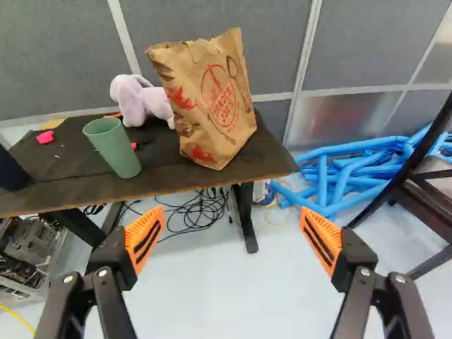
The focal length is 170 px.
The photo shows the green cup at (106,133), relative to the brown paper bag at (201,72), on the left.
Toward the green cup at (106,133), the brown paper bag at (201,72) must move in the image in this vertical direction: down.
